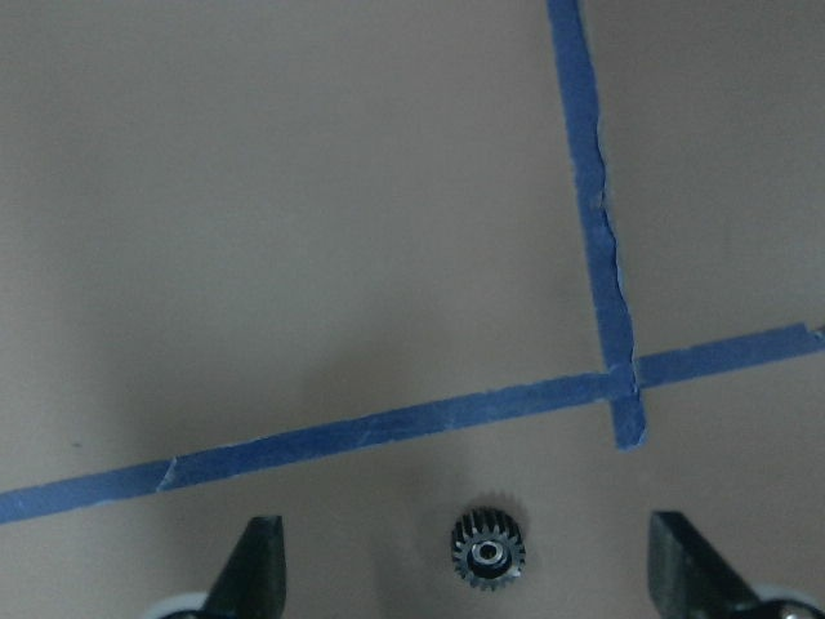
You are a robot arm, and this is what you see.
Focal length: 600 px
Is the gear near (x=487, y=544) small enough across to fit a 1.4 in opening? Yes.
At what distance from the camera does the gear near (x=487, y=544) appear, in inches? 7.2 in.
